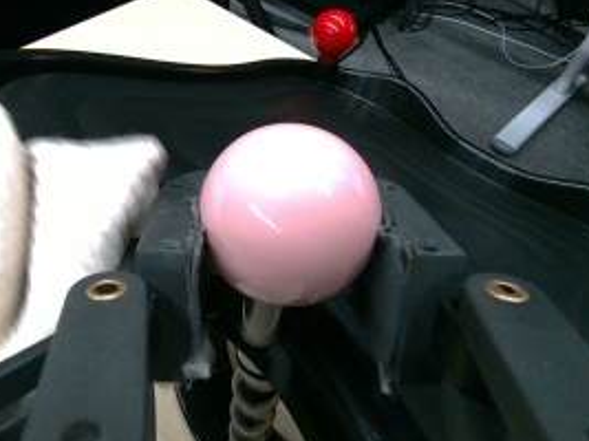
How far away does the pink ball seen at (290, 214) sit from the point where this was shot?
Roughly 7.5 centimetres from the viewpoint.
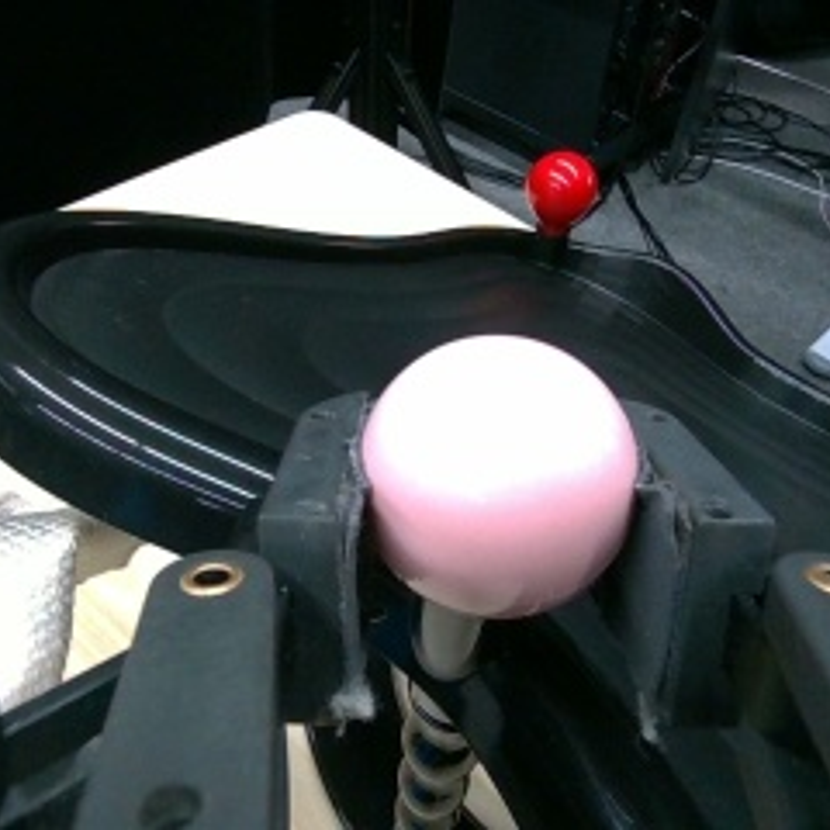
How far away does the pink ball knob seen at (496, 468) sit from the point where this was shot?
Roughly 7.5 centimetres from the viewpoint.
